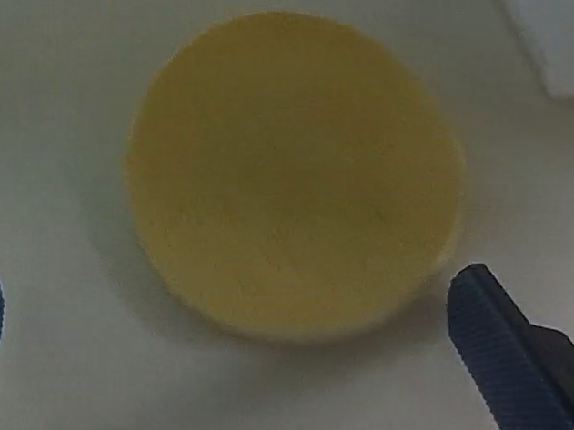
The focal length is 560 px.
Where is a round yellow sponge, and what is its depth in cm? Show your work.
Location: (296, 175)
Endpoints: (170, 61), (410, 300)
Size in the image = √((410 − 170)² + (300 − 61)²) = 339 px
Real size ≈ 7.4 cm
Depth = focal length × real size ÷ size in the image = 560 × 7.4 ÷ 339 = 12.2 cm
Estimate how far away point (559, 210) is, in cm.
11.8
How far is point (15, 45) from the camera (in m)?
0.142
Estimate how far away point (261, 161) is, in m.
0.118
